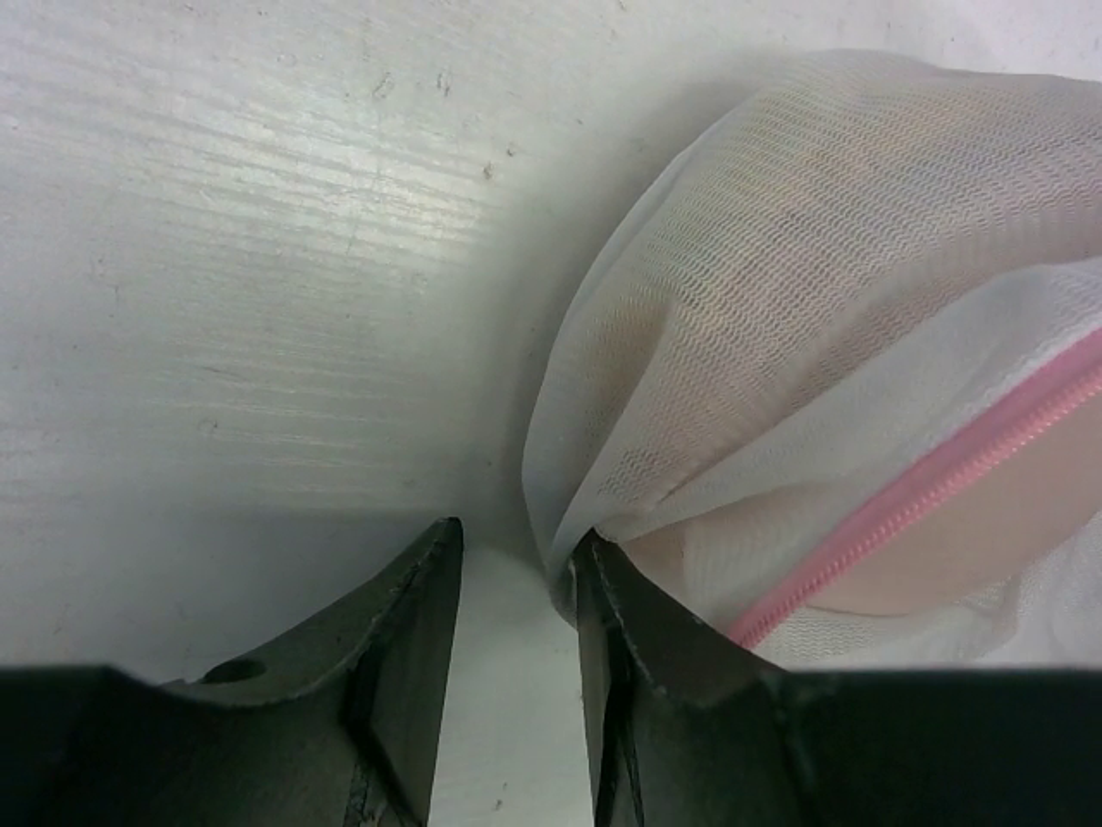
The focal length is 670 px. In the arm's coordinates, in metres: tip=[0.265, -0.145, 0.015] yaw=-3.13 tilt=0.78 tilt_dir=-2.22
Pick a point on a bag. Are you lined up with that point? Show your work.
Bag: at (748, 360)
Spot straight below the gripper: (503, 514)
Gap right in the image ≈ 0.032 m
Gap up in the image ≈ 0.040 m
Image right, in the arm's axes = (cos(yaw), sin(yaw)) = (cos(-3.13), sin(-3.13)) = (-1.000, -0.012)
Image up, in the arm's axes = (-sin(yaw), cos(yaw)) = (0.012, -1.000)
Move = gap right × image right + gap up × image up = 0.032 × (-1.000, -0.012) + 0.040 × (0.012, -1.000) = (-0.032, -0.040) m
New position = tip + move = (0.265, -0.145) + (-0.032, -0.040) = (0.233, -0.185) m
Distance to move = √((-0.032)² + (-0.040)²) = 0.051 m
Lined up (within 0.02 m)? 0.051 ≥ 0.02, so no
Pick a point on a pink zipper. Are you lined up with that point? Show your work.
Pink zipper: at (1070, 379)
Spot straight below the gripper: (503, 514)
Gap right in the image ≈ 0.038 m
Gap up in the image ≈ 0.045 m
Image right, in the arm's axes = (cos(yaw), sin(yaw)) = (cos(-3.13), sin(-3.13)) = (-1.000, -0.012)
Image up, in the arm's axes = (-sin(yaw), cos(yaw)) = (0.012, -1.000)
Move = gap right × image right + gap up × image up = 0.038 × (-1.000, -0.012) + 0.045 × (0.012, -1.000) = (-0.037, -0.045) m
New position = tip + move = (0.265, -0.145) + (-0.037, -0.045) = (0.228, -0.190) m
Distance to move = √((-0.037)² + (-0.045)²) = 0.058 m
Lined up (within 0.02 m)? 0.058 ≥ 0.02, so no
